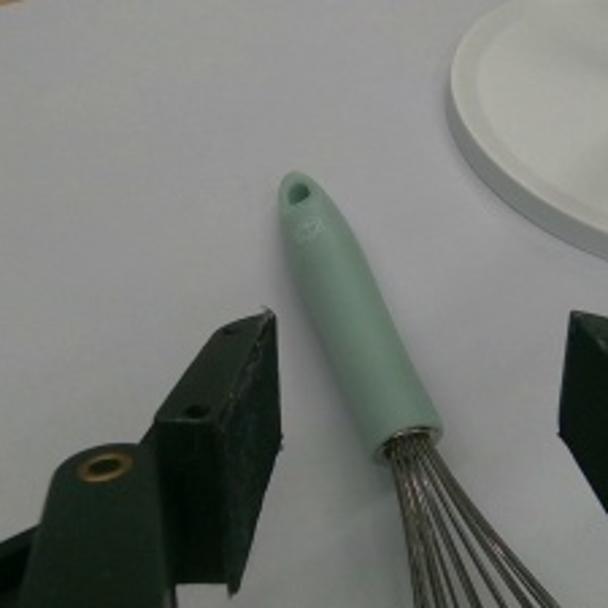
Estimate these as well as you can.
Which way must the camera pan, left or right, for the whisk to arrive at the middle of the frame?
Right.
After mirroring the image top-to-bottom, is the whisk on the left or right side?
Right.
